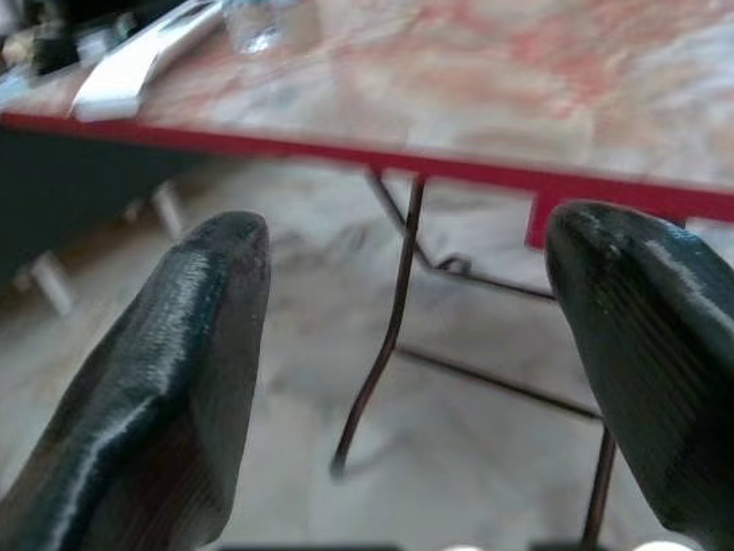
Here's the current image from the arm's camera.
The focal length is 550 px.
Prompt: the depth at the spot at (613, 297)? Tell me briefly.
Response: Estimated at 3.0 inches.

Prompt: How far does the spot at (556, 96) lie from the point of view of this shot? Tell me briefly.
Response: That's 14.7 inches.

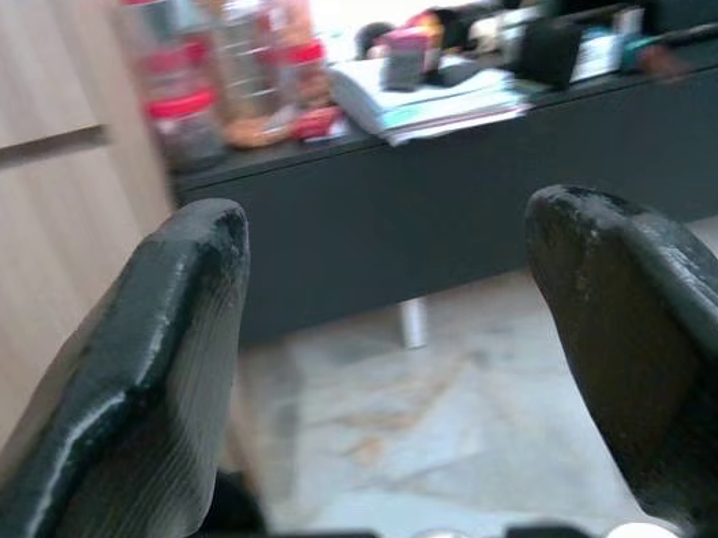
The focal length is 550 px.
Prompt: the depth at the spot at (37, 90)? Tell me briefly.
Response: Estimated at 21.9 inches.

Prompt: How far does the spot at (459, 437) lie from the point of view of this shot? Tell me briefly.
Response: That's 41.8 inches.

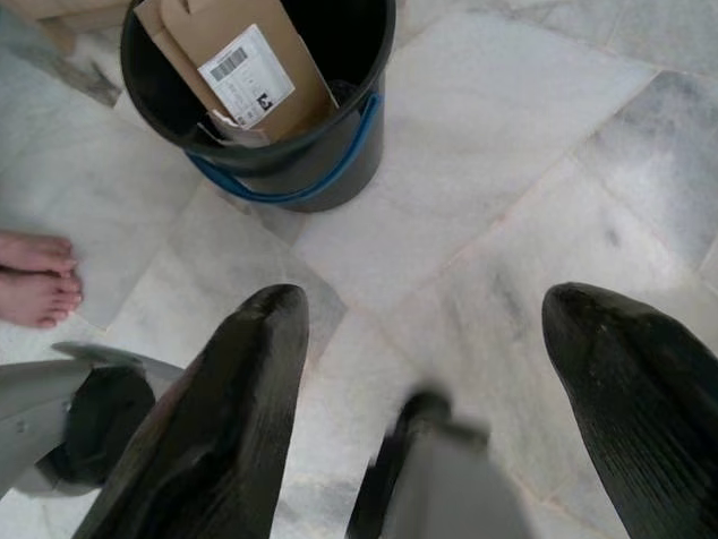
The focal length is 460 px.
Prompt: the depth at the spot at (214, 88)? Tell me briefly.
Response: Estimated at 22.4 inches.

Prompt: How far does the spot at (615, 163) lie from the point of view of this shot? Tell me briefly.
Response: That's 26.4 inches.

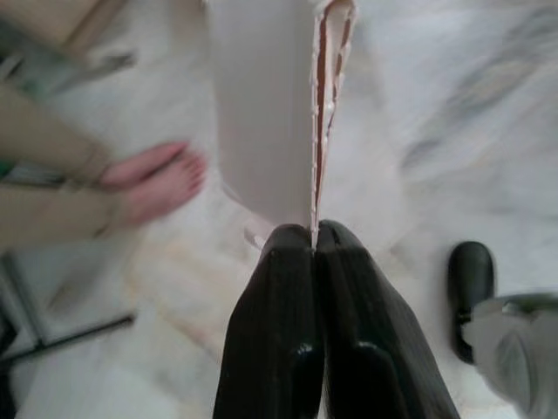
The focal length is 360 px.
Prompt: the depth at the spot at (44, 173)? Tell me briefly.
Response: Estimated at 30.7 inches.

Prompt: How far does the spot at (127, 96) lie from the point of view of this shot? Tell me briefly.
Response: That's 35.4 inches.

